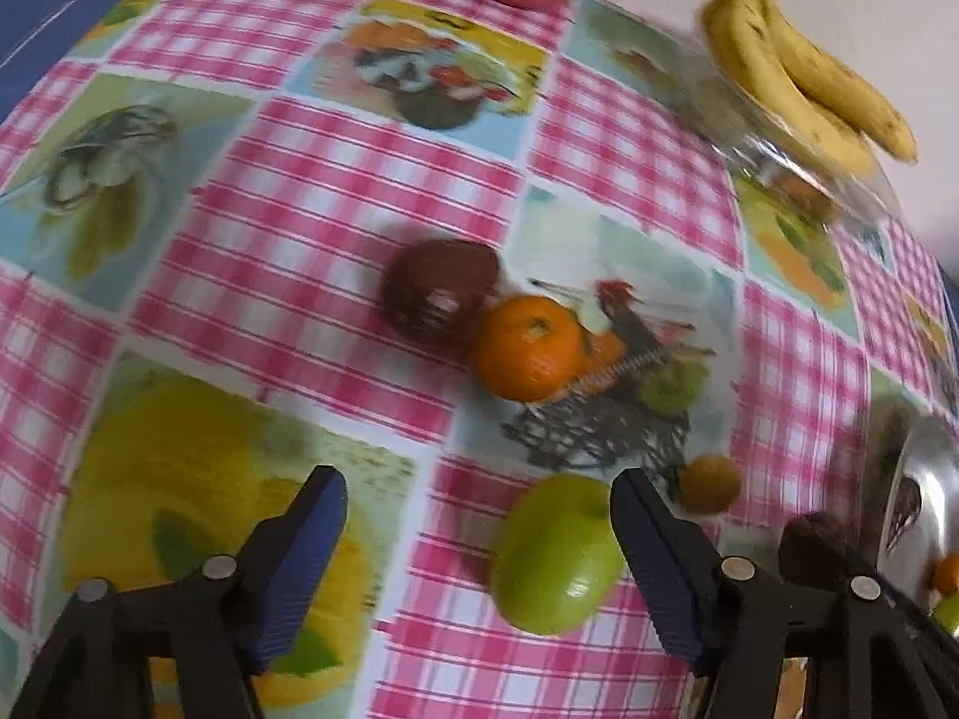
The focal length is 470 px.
The brown fruit seen at [439, 282] width? -> 1.3 in.
Give me the width of the orange seen at [529, 344], please. -> 1.4 in.
From this vantage point, how far off is the green lime seen at [554, 566]? -> 4.5 in.
how far is it the green lime seen at [554, 566] to the brown fruit seen at [439, 282] -> 3.5 in.
